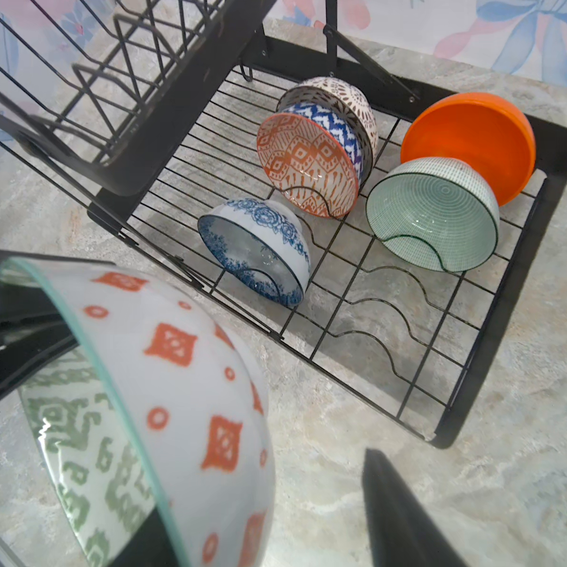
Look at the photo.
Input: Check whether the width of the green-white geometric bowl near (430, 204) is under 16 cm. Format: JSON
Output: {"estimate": true}
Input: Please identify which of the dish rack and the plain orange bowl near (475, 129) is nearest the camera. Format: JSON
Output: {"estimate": "dish rack"}
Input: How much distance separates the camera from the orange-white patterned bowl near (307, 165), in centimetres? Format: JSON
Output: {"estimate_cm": 36.5}
